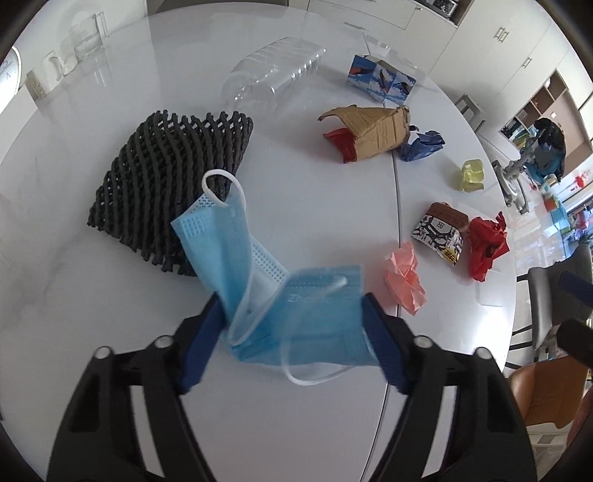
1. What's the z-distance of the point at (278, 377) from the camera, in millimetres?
132 millimetres or so.
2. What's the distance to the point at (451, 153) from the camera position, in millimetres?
I'd say 249 millimetres.
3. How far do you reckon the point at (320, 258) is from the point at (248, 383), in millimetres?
Just about 101 millimetres.
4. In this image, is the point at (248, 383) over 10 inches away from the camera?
No.
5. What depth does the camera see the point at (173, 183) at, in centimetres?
Roughly 13.8 centimetres.
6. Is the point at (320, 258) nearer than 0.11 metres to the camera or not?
No.
